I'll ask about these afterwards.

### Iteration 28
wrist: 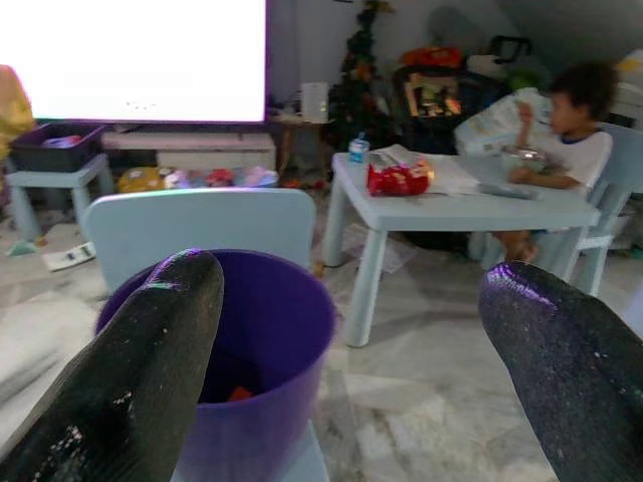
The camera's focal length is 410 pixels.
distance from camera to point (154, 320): 0.07 m

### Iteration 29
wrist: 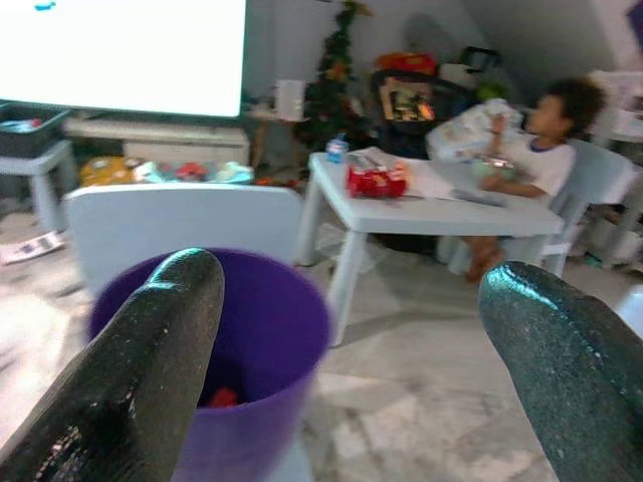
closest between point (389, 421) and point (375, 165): point (389, 421)
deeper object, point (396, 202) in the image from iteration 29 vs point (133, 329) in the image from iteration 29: point (396, 202) in the image from iteration 29
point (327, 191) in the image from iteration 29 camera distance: 1.20 m
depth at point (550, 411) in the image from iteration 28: 0.08 m
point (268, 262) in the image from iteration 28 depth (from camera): 0.59 m
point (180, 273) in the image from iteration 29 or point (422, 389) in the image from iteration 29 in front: point (180, 273) in the image from iteration 29
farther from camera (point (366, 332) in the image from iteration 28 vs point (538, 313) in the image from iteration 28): point (366, 332) in the image from iteration 28
